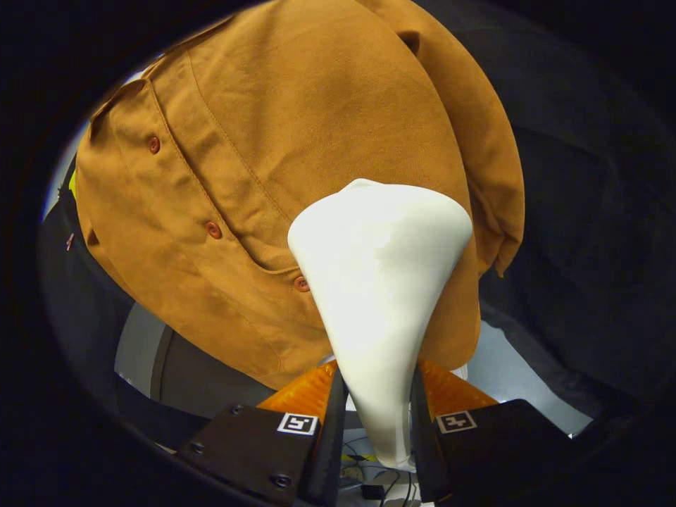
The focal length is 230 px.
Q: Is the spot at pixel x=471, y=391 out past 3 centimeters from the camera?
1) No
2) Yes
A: 2
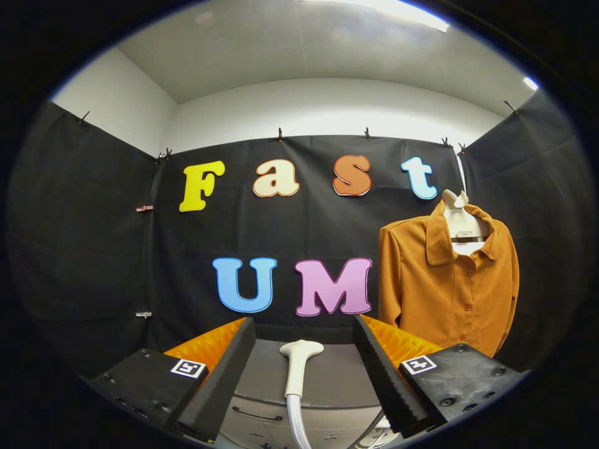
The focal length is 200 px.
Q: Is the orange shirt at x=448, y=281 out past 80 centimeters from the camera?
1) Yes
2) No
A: 2
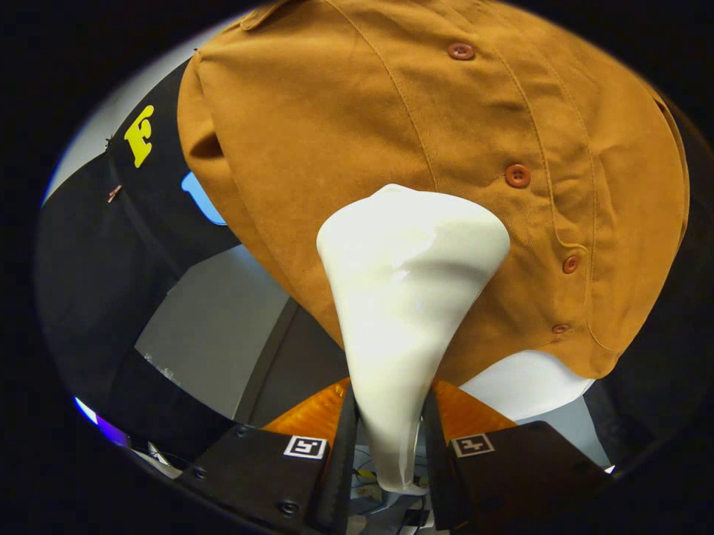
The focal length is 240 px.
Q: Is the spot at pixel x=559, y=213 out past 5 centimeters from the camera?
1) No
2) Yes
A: 2
